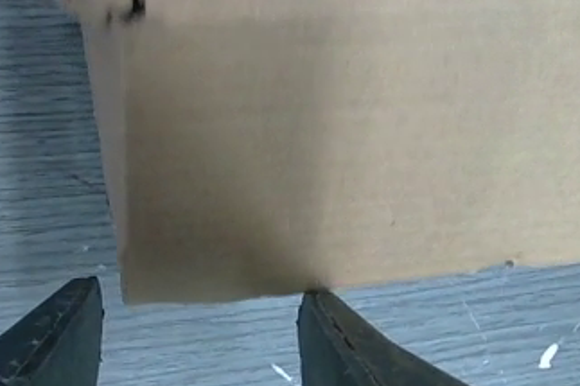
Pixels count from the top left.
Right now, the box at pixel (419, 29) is 2.7 in from the gripper tips.
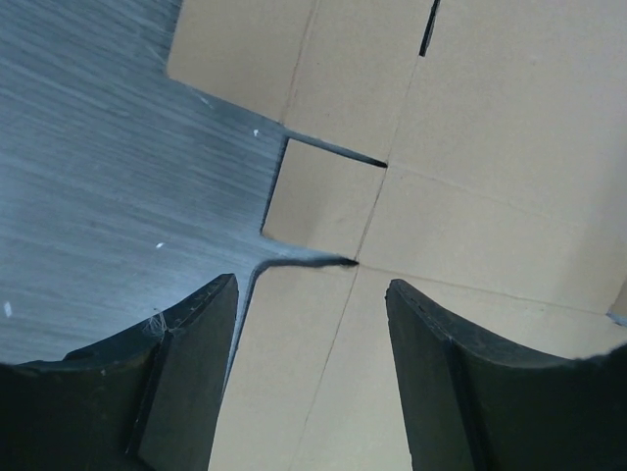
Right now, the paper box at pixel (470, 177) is 6.3 in from the gripper tips.
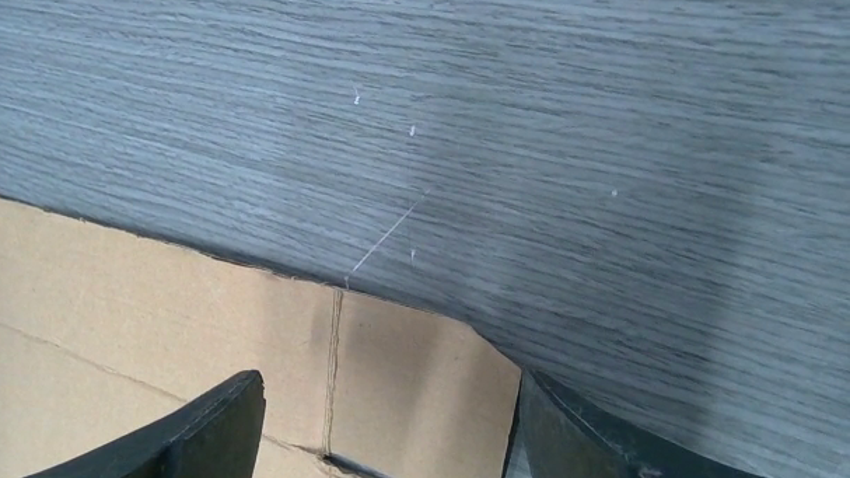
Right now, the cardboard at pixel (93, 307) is 5.7 in from the gripper tips.
